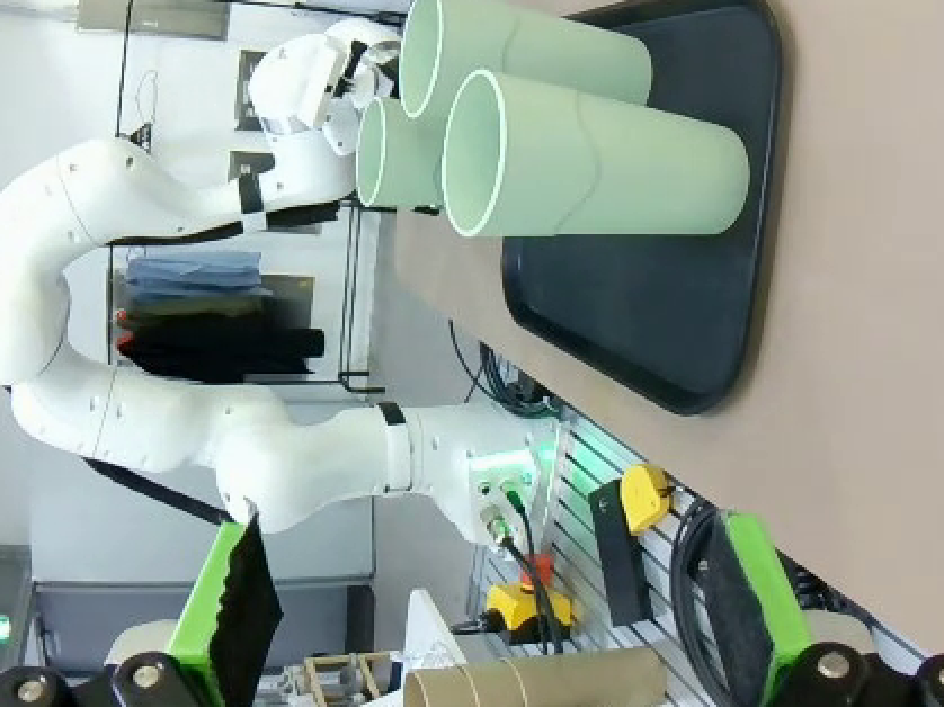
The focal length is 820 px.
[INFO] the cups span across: 0.074m
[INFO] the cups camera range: 0.399m
